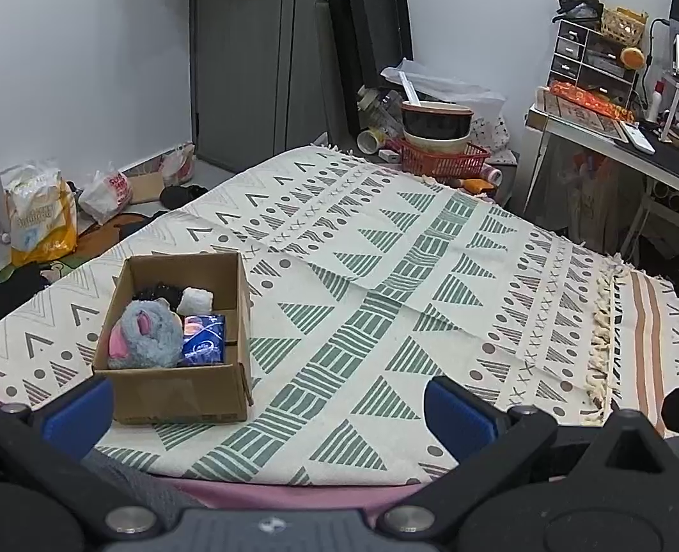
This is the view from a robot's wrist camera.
grey plush toy position in the image:
(148, 336)
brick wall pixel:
No brick wall in this image
